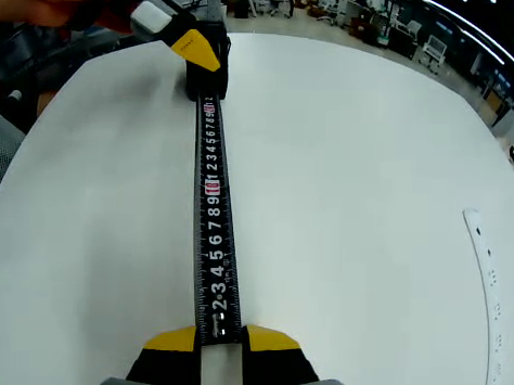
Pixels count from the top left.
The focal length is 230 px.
To grasp the tape measure at (217,304), the gripper must open about 2 cm.
